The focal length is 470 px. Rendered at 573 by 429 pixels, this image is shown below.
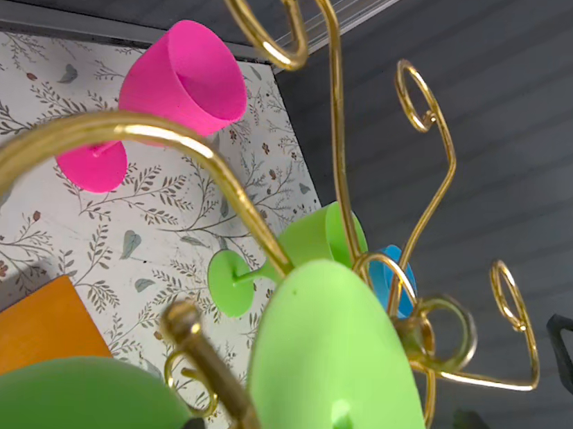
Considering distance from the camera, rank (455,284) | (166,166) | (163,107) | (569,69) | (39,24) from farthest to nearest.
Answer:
(455,284) > (569,69) > (166,166) > (39,24) > (163,107)

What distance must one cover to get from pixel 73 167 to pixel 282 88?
0.504 metres

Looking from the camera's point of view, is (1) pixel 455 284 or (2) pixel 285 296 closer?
(2) pixel 285 296

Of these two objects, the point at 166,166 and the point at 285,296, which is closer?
the point at 285,296

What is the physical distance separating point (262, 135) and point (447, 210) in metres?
0.324

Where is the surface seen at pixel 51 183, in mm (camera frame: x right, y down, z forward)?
(-203, -28, 430)

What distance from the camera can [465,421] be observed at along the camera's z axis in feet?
0.295

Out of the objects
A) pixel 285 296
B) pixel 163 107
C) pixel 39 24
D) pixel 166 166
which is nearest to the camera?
pixel 285 296

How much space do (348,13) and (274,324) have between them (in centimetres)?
74.9

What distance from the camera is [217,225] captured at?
0.579 meters

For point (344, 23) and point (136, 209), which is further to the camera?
point (344, 23)

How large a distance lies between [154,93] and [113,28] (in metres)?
0.240

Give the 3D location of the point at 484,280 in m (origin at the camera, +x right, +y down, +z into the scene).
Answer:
(0.327, 0.100, 0.745)

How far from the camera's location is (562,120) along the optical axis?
64.1 cm

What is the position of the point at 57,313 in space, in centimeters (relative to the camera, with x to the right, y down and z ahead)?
(-17.4, 6.9, 38.6)

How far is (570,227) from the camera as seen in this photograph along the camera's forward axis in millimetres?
663

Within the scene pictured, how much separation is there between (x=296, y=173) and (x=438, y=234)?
0.258 m

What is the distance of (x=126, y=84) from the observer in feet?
1.248

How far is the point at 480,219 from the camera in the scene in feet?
2.393

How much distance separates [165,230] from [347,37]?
47.4cm

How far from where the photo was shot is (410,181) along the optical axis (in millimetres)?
778

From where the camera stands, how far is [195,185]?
1.875 ft

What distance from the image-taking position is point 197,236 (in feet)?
1.801
